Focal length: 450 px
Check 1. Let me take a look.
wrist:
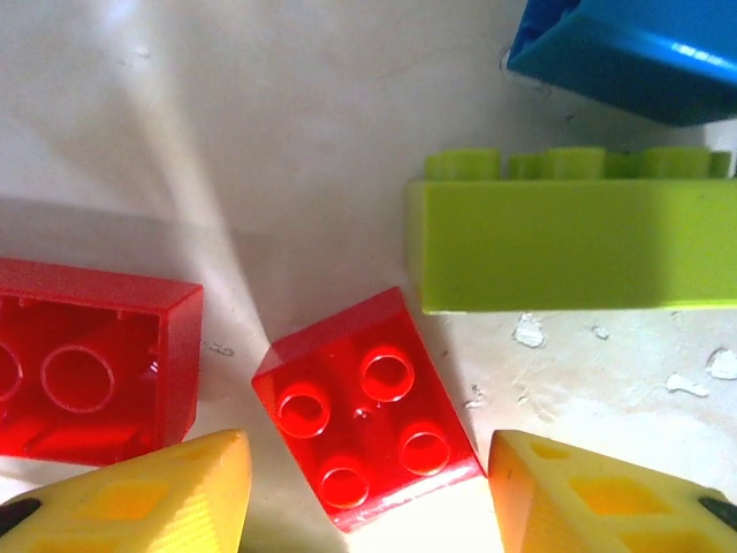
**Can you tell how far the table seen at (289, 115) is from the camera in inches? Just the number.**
3.5

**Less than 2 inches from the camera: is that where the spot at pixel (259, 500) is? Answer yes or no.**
no

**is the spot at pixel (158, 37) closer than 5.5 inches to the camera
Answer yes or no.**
yes

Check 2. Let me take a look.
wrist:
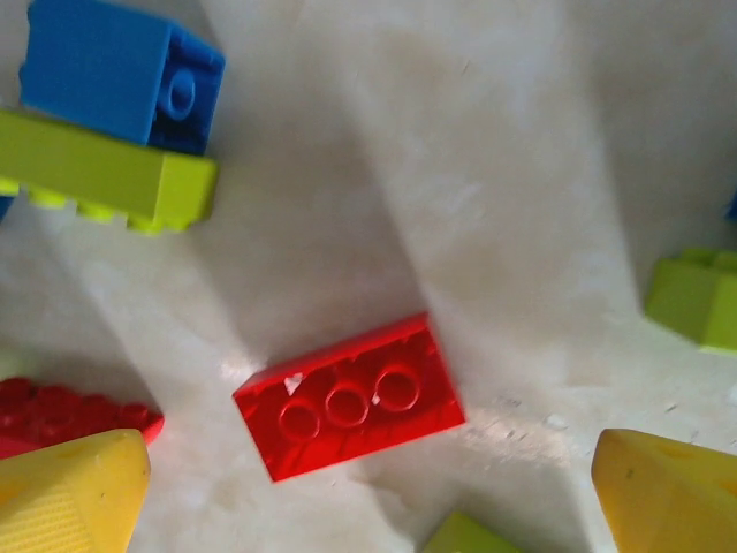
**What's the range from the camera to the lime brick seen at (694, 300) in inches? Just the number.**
4.5

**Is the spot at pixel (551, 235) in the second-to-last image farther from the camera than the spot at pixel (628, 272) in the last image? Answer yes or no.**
no

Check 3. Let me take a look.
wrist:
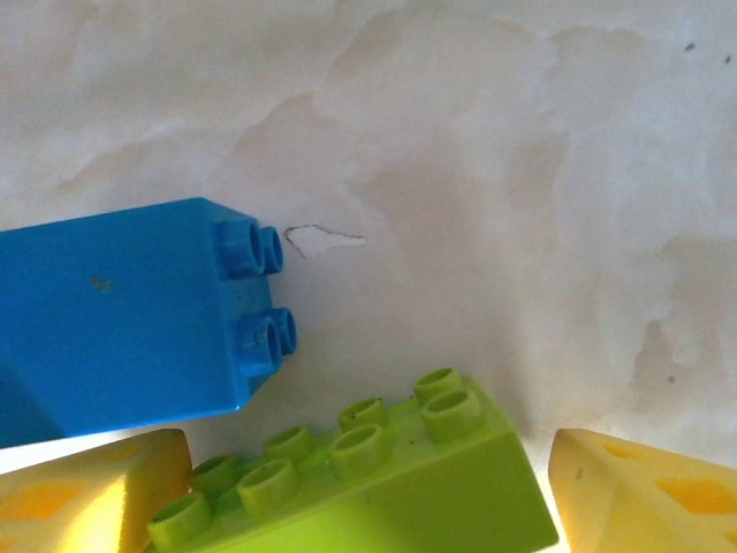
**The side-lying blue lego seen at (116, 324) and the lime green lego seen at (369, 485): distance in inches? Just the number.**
1.7

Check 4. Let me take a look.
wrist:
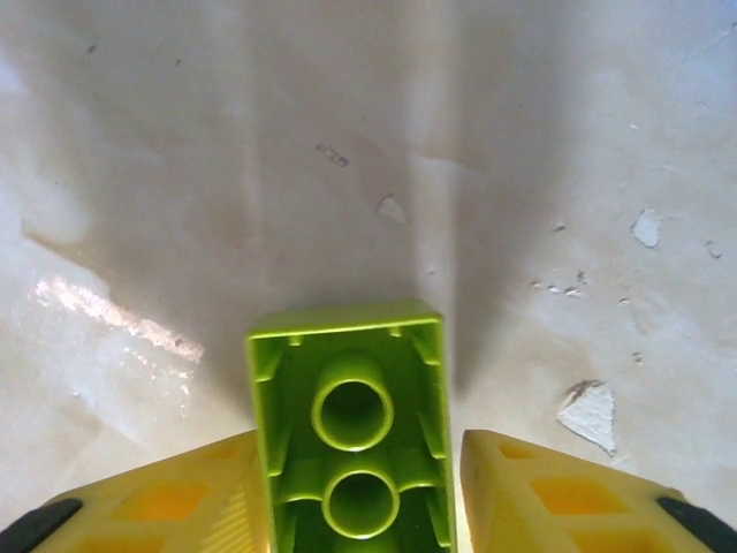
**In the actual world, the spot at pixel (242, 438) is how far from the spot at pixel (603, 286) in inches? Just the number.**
3.2

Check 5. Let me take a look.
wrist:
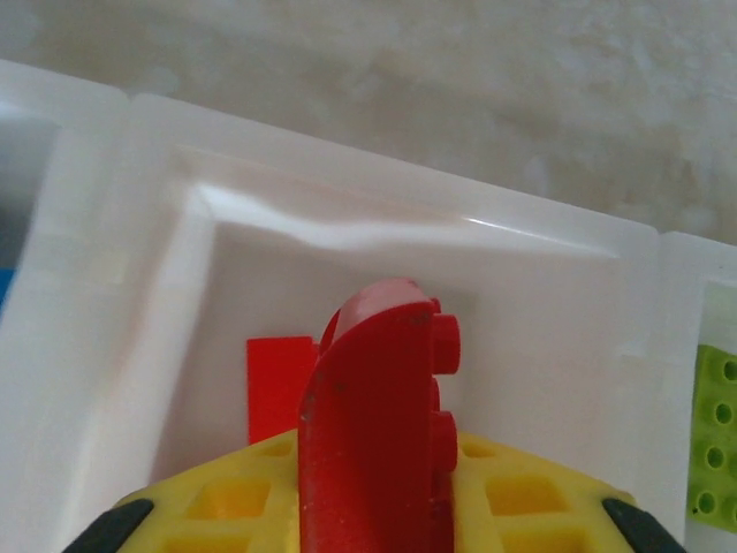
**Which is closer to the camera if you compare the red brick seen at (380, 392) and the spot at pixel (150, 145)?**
red brick seen at (380, 392)

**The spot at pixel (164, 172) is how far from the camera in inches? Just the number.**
3.5

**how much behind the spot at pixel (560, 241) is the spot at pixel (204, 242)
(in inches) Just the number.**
1.1

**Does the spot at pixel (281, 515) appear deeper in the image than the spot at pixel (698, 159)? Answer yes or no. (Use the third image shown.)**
no

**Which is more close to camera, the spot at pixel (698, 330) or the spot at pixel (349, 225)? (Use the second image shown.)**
spot at pixel (698, 330)

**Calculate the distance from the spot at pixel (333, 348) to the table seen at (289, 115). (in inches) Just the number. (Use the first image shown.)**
1.8

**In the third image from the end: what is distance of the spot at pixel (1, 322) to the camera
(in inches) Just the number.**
2.6

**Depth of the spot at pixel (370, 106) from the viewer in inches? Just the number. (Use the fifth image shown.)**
7.2

